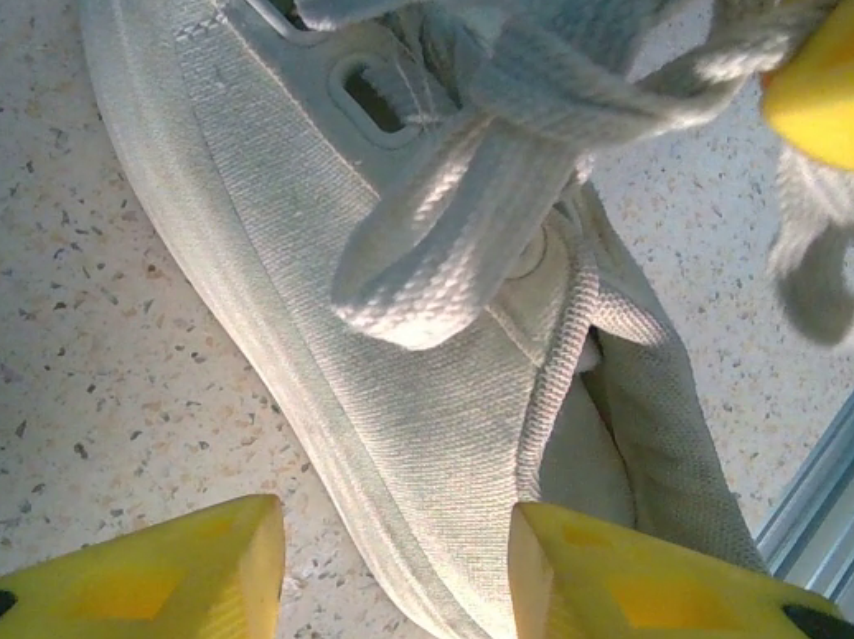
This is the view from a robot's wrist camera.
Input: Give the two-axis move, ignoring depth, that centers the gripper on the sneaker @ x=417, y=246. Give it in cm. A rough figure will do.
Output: 0 centimeters to the right / 4 centimeters up
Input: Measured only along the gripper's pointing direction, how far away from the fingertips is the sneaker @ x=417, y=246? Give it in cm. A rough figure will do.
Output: about 2 centimeters
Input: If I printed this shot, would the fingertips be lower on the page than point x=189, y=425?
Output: yes
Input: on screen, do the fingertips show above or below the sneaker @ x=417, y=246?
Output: below
